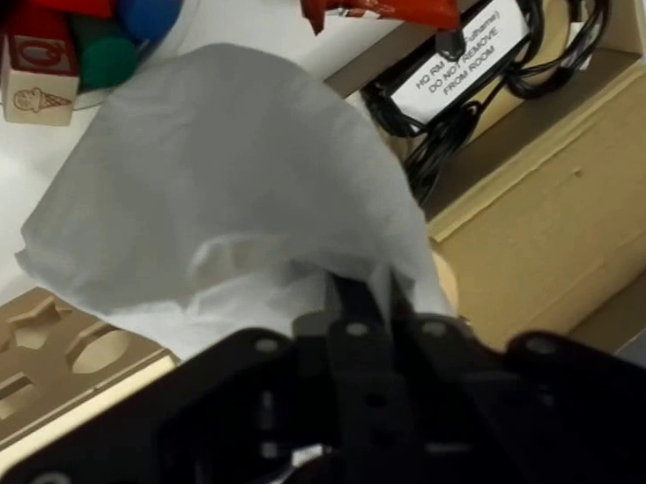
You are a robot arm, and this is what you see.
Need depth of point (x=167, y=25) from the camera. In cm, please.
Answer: 30.7
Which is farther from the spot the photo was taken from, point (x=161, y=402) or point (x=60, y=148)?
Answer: point (x=60, y=148)
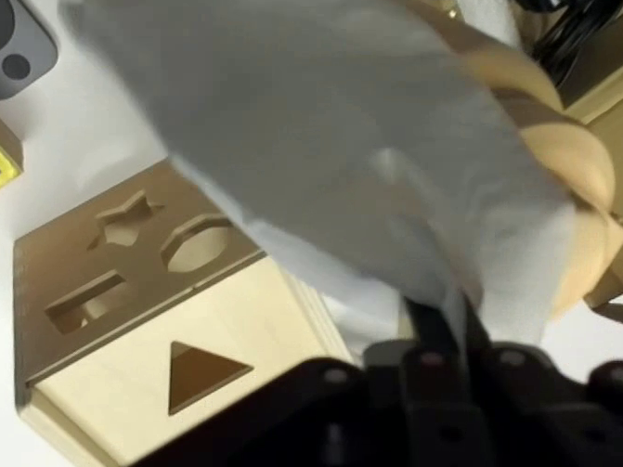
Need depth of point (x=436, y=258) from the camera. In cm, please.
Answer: 15.9
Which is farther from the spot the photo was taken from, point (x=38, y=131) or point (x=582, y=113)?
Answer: point (x=582, y=113)
